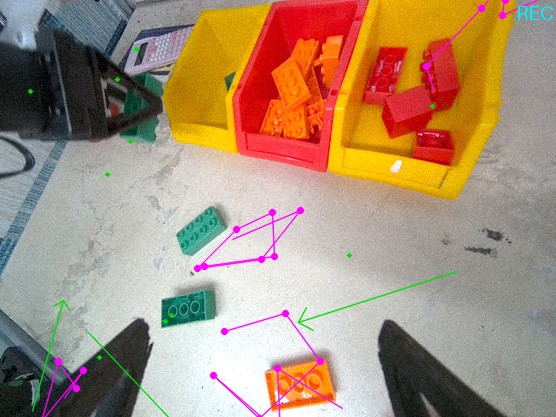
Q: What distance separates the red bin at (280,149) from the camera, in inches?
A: 11.1 inches.
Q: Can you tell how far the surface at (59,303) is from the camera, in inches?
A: 14.5 inches.
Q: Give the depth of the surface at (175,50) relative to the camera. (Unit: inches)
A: 16.9 inches.
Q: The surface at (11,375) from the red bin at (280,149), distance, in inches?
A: 20.8 inches.
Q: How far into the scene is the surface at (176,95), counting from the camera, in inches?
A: 12.9 inches.
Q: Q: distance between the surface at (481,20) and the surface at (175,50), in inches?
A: 17.7 inches.
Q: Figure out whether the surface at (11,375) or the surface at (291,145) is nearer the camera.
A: The surface at (291,145).
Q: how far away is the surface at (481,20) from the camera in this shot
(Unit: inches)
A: 9.4 inches.
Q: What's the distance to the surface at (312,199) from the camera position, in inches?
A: 11.5 inches.
